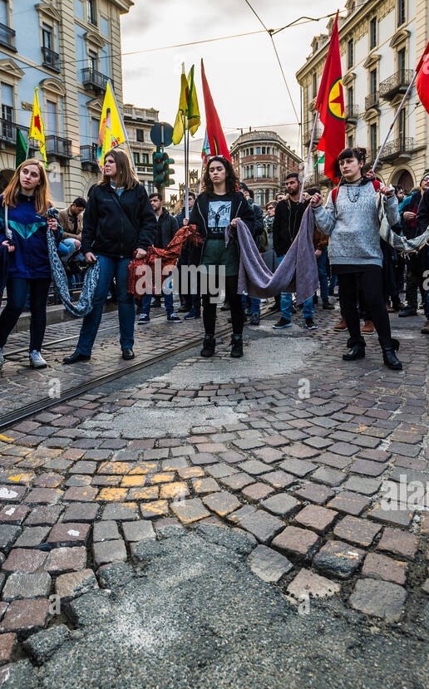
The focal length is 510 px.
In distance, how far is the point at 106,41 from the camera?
31.8m

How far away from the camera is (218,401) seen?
13.1ft

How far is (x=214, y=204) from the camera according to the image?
5.84 m

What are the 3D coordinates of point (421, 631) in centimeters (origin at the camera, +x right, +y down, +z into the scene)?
(62, 86, 163)

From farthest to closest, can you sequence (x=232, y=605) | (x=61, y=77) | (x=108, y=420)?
(x=61, y=77) → (x=108, y=420) → (x=232, y=605)

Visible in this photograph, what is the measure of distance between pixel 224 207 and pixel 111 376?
243 cm

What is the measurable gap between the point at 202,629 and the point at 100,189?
15.2ft

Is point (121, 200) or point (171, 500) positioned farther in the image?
point (121, 200)

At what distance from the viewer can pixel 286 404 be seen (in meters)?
3.90

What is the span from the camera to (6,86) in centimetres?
2392

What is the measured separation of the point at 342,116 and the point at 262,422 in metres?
4.67

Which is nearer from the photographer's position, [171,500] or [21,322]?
[171,500]

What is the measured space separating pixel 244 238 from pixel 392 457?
352 centimetres

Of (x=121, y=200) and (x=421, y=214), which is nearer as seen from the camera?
(x=121, y=200)

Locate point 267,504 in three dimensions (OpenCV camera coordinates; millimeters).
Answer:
(233, 722, 2377)

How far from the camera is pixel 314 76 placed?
45821 mm

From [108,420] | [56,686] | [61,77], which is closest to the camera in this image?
[56,686]

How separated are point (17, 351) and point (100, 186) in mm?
2184

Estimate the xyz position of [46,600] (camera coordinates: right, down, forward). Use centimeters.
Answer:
(-58, 87, 174)

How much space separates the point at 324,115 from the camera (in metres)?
6.38

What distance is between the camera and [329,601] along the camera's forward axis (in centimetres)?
176

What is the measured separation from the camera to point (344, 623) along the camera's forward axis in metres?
1.65

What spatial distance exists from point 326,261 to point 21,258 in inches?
222
